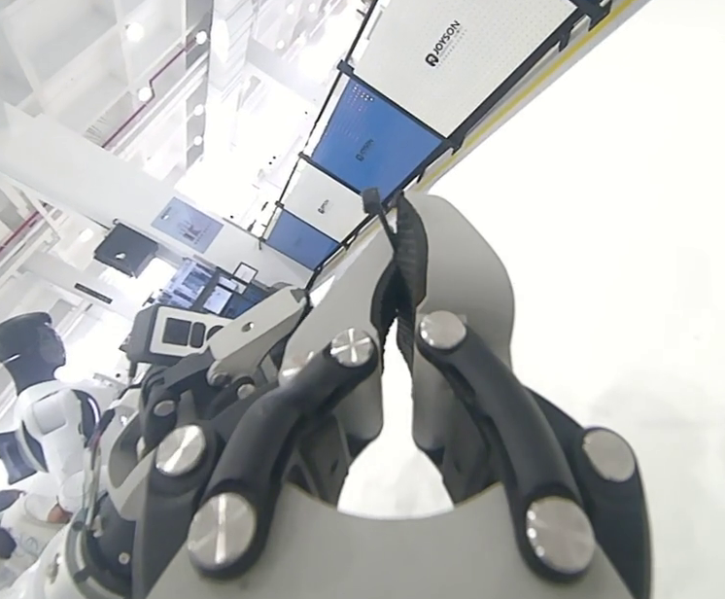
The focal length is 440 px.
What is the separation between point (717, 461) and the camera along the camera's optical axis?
160 mm

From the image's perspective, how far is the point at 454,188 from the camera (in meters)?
0.615

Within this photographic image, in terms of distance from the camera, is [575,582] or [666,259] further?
[666,259]

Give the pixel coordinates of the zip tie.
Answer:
(374,202)

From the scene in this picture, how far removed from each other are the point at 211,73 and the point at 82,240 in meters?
2.361

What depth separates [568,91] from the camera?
1.346 ft

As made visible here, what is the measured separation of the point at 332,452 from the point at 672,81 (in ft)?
1.130

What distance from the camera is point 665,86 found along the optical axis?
27.1cm

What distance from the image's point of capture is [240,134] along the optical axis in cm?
547.5

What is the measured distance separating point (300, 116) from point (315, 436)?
236.74 inches

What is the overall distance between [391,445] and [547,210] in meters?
0.252

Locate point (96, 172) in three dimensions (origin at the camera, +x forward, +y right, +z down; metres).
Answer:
(3.578, -2.016, -1.028)

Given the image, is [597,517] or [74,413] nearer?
[597,517]

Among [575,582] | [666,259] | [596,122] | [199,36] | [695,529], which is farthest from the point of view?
[199,36]

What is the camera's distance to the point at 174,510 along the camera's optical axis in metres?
0.077

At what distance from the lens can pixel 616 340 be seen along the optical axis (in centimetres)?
22.7

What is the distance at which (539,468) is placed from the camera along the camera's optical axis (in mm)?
66

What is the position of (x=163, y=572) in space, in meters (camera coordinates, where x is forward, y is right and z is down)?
(0.072, -0.026, 0.036)
